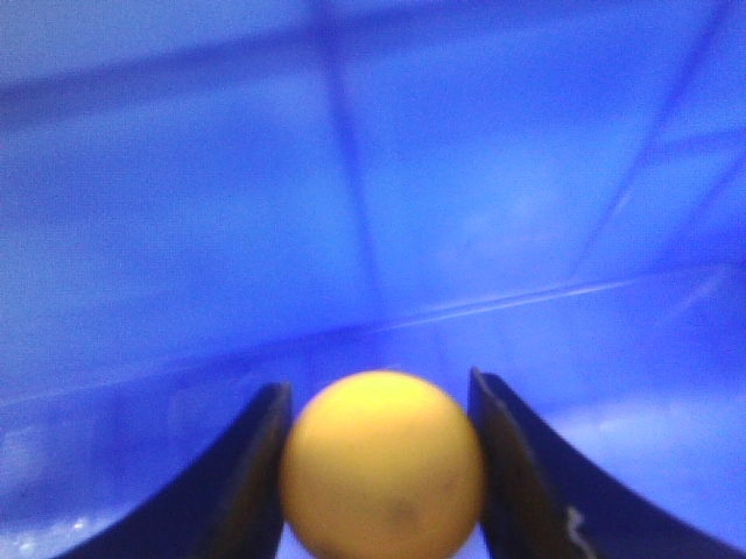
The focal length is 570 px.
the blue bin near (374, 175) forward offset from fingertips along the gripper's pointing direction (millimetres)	19
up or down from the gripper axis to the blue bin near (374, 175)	up
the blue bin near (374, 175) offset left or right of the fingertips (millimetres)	left by 1
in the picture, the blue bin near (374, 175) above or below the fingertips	above
